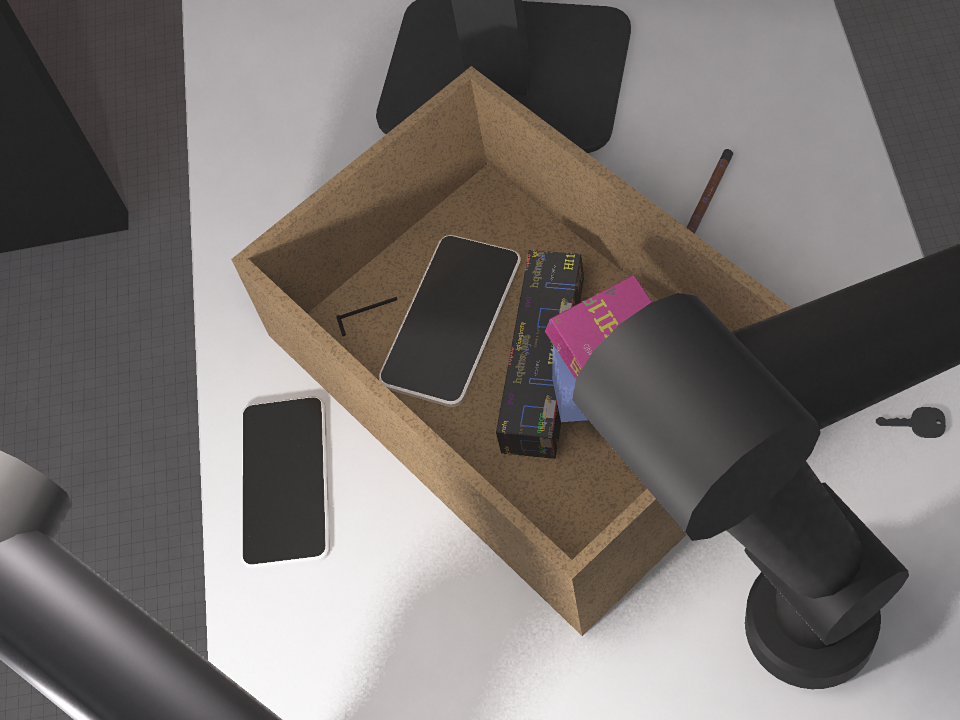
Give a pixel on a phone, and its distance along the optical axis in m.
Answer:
[450,320], 1.199 m

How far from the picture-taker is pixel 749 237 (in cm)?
121.7

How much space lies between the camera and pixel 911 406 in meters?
1.123

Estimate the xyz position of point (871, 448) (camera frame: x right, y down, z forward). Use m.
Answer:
(0.304, 0.069, 1.110)

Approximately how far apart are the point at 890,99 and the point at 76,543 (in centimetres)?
152.0

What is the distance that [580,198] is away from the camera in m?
1.177

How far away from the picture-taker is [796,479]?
68.4 centimetres

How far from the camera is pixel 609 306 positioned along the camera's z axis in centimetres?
105.4

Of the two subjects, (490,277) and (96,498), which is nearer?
(490,277)

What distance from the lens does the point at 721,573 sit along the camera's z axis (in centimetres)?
107.5

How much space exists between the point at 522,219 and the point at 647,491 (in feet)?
1.150

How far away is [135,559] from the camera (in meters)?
2.171

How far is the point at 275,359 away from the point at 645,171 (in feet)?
1.196

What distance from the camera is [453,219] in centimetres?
126.0

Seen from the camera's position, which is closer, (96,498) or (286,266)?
(286,266)

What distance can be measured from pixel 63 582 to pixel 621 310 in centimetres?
57.3

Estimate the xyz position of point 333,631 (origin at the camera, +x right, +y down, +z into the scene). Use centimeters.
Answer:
(-11.2, 20.7, 108.9)

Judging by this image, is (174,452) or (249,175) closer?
(249,175)
